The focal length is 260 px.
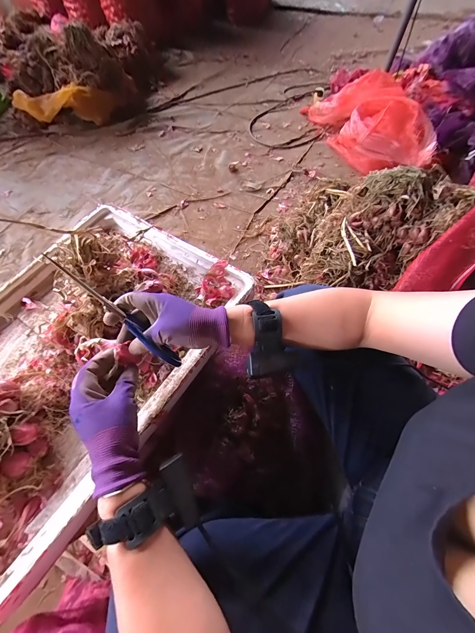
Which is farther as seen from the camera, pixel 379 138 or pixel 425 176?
pixel 379 138

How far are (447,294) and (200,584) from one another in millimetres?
391

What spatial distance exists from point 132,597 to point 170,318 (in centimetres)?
25.2

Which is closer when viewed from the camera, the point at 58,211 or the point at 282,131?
the point at 58,211

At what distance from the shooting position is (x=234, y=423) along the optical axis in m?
0.540

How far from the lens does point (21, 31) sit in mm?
1724

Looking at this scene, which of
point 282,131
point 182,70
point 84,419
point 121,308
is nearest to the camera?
point 84,419

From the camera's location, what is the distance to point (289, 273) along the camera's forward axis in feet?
3.084

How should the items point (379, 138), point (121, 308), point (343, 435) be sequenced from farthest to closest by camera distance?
1. point (379, 138)
2. point (343, 435)
3. point (121, 308)

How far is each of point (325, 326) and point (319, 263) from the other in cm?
54.5

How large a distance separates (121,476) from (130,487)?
0.015 m

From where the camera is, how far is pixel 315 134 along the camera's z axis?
1506 mm

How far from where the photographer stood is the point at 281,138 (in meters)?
1.444

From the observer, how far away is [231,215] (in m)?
1.135

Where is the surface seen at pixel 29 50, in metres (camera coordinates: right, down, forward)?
(-1.006, -1.290, 1.262)

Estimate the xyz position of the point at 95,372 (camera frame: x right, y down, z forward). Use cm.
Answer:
(-17.2, 6.7, 31.5)

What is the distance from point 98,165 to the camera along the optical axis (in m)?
1.254

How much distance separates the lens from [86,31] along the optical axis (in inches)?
49.00

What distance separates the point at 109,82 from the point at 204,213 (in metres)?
0.974

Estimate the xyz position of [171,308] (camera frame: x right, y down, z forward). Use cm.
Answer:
(-8.3, -1.0, 32.7)

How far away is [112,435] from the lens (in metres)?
0.273

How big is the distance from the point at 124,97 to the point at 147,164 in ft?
1.617
